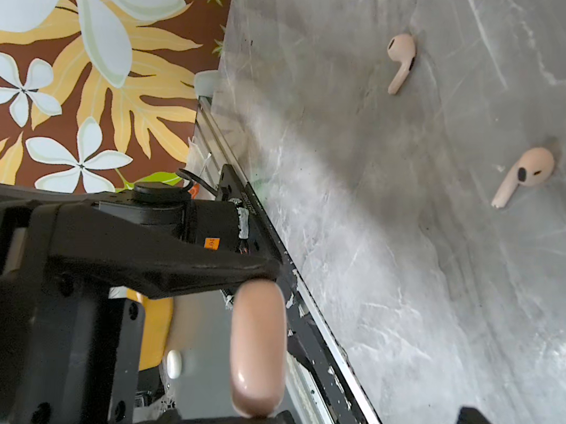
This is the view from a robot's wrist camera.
distance camera to point <48, 143> (cm): 60.2
point <499, 336> distance from point <221, 274> (cm): 13.6
point <52, 275> distance to camera (cm): 13.0
point <353, 157>–point <48, 143> distance (cm): 53.9
